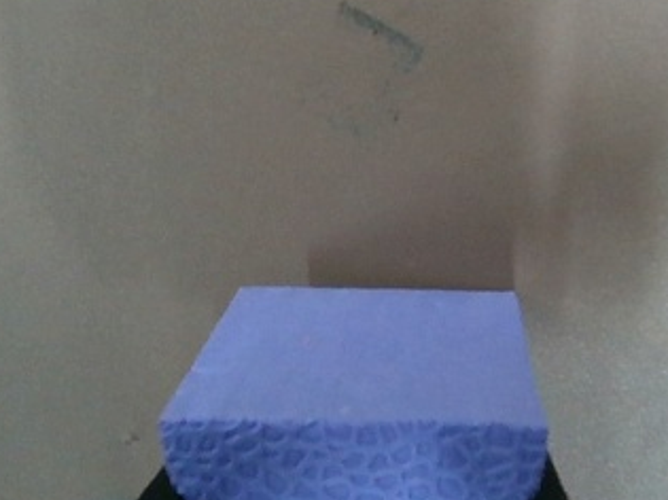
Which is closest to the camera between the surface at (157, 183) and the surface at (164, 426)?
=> That's the surface at (164, 426).
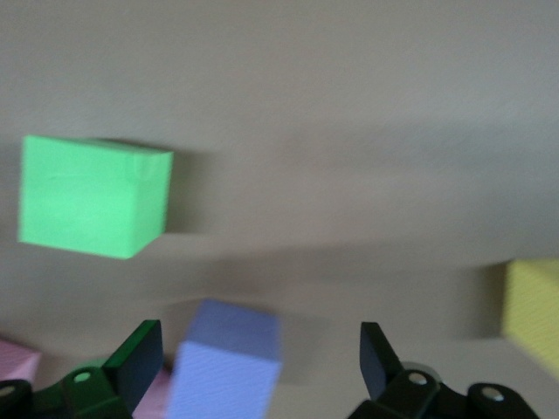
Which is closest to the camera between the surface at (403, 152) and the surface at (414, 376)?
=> That's the surface at (414, 376).
